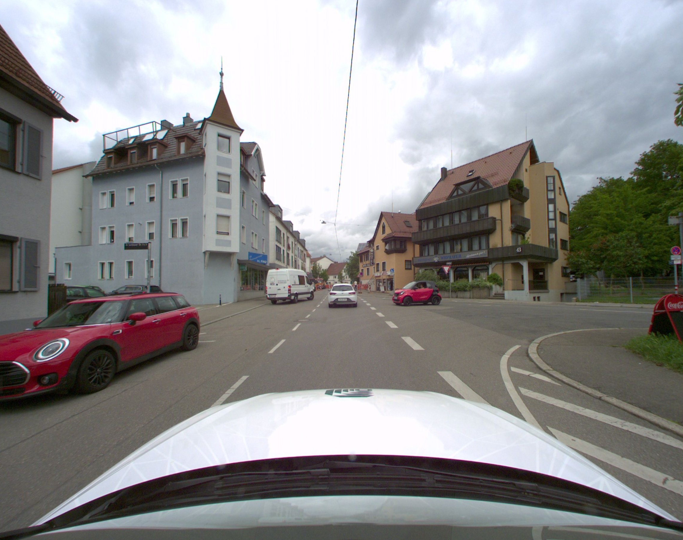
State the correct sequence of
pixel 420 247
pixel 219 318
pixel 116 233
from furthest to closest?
pixel 420 247 > pixel 116 233 > pixel 219 318

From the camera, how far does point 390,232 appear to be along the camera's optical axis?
40.9 m

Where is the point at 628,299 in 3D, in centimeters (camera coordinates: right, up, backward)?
(1751, -175, -1736)

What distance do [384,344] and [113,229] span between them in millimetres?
27806

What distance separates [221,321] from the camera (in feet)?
42.5

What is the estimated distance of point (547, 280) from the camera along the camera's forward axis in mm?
27100

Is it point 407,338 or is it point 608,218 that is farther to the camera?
point 608,218

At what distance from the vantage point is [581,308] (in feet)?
44.6

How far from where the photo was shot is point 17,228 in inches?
305

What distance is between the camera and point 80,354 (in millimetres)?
4164

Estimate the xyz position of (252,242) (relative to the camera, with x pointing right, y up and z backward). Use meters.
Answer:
(-8.64, 2.60, -28.25)

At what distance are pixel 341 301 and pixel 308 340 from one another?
903cm

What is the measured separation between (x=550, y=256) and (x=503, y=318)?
19.8 meters

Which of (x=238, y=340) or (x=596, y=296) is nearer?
(x=238, y=340)

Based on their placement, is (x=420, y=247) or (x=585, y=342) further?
(x=420, y=247)

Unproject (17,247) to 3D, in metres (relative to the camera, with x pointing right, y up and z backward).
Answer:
(-8.57, 0.58, -7.76)

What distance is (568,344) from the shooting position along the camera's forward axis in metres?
6.39

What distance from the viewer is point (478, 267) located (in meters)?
31.2

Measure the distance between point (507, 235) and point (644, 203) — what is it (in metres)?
15.0

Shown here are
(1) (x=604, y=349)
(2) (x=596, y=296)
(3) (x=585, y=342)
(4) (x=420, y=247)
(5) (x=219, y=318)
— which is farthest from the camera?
(4) (x=420, y=247)

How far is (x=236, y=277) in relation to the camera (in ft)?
76.6

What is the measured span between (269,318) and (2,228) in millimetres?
8306

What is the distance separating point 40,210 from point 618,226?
37.8 metres
